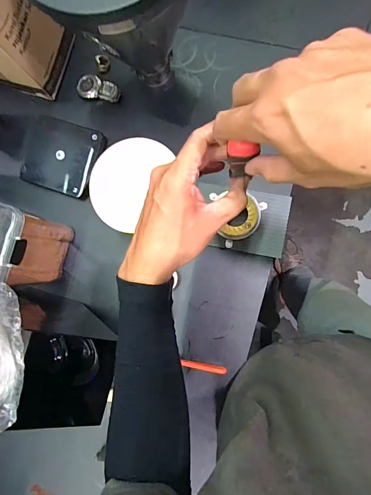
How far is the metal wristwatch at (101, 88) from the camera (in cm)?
56.0
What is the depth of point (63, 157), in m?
0.56
